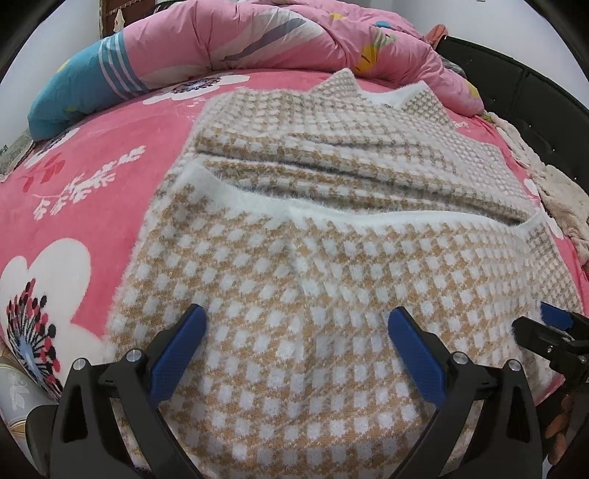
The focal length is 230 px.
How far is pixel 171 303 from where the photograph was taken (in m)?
0.098

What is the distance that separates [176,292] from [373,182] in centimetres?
14.0

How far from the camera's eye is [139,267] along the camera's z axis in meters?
0.101

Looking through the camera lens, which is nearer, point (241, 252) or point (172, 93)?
point (241, 252)

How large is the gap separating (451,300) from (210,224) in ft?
0.467

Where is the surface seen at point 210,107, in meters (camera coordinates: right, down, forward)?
(-0.090, -0.148, 0.199)

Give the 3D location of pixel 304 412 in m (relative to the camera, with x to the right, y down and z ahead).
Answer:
(0.004, 0.073, 0.079)

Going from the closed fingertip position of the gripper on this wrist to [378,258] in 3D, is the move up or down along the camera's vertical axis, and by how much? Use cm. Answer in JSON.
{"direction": "up", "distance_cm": 2.8}

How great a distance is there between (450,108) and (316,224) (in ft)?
2.535

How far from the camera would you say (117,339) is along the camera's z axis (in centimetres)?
7.8

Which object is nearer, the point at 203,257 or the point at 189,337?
the point at 189,337

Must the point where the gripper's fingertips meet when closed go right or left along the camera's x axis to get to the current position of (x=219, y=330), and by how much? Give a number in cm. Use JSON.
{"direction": "left", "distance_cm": 3.5}

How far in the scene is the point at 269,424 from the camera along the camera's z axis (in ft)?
0.247

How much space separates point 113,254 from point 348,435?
0.174 metres

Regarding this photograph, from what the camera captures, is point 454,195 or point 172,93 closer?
point 454,195

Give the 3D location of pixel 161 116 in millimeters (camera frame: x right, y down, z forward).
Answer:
(-200, -192, 254)

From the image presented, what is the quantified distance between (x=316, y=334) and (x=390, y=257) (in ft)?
0.190

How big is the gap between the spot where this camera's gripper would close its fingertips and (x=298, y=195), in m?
0.068

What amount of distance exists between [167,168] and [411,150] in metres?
0.218

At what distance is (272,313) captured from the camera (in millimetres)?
102

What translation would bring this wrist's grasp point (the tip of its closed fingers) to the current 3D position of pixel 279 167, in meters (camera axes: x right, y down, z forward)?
(-0.010, -0.088, 0.015)

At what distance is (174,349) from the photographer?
0.071 meters

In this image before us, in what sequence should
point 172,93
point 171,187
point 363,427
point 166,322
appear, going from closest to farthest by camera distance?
point 363,427, point 166,322, point 171,187, point 172,93

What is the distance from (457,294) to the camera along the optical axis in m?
0.104

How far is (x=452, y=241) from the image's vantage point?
4.67 inches

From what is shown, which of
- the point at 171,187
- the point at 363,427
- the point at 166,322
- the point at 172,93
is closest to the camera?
the point at 363,427

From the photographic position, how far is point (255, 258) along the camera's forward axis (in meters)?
0.115
